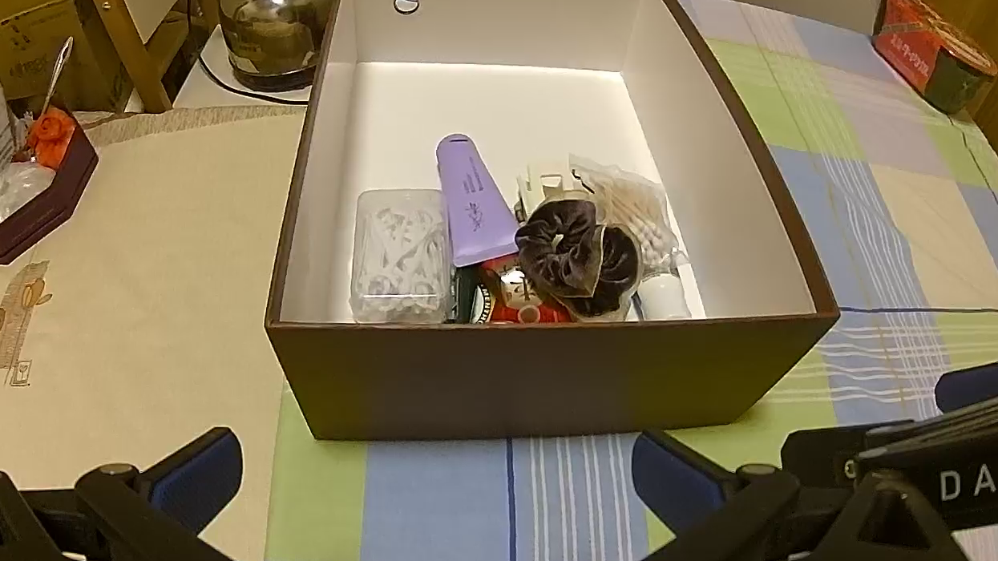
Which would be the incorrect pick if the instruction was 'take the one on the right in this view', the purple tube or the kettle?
the kettle

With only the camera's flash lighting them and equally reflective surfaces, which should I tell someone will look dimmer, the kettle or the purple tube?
the kettle

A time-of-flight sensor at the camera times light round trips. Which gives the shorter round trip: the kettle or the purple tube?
the purple tube

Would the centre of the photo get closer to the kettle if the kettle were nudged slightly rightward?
yes

